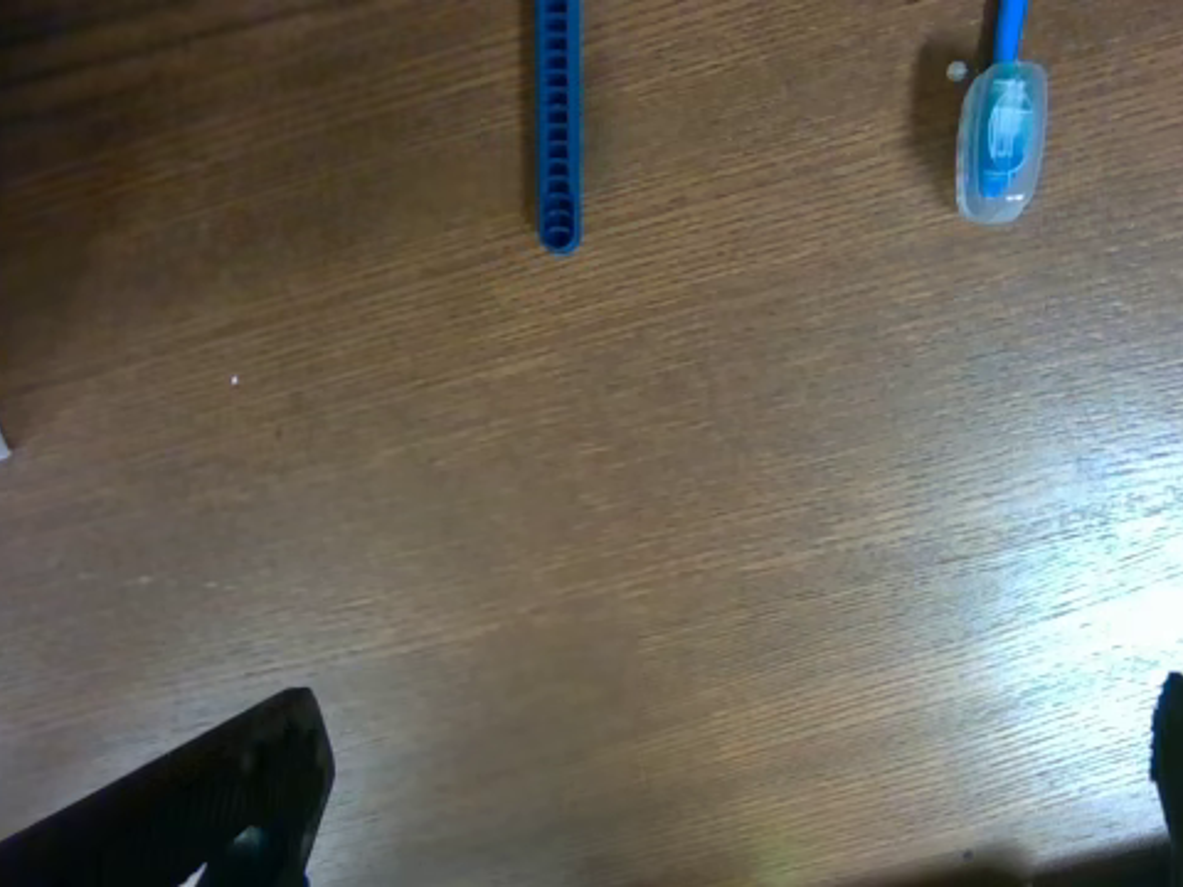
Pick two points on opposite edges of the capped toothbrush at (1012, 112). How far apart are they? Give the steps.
Real size ≈ 2.1 cm
Edge pixels: (961, 109), (1045, 114)
Size in pixels = √((1045 - 961)² + (114 - 109)²) = 84 px
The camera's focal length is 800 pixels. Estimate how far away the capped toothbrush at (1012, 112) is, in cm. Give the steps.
Distance = focal length · real size / size in pixels = 800 · 2.1 / 84 = 20.0 cm
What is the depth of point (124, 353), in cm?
23.2
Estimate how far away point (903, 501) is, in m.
0.242
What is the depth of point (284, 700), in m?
0.089
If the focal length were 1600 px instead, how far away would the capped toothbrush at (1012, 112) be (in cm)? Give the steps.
Distance = focal length · real size / size in pixels = 1600 · 2.1 / 84 = 40.0 cm
